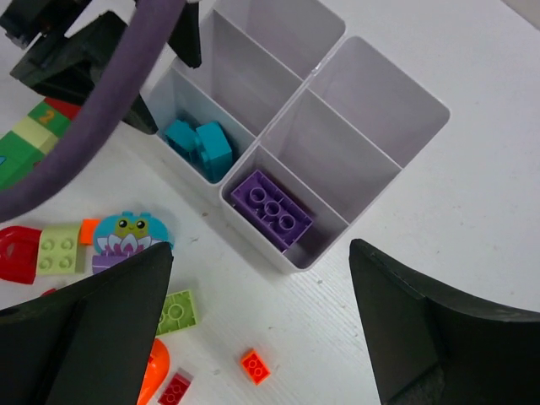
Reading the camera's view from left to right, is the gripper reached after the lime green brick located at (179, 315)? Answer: Yes.
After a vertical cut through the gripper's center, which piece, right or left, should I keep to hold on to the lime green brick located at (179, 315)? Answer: Left.
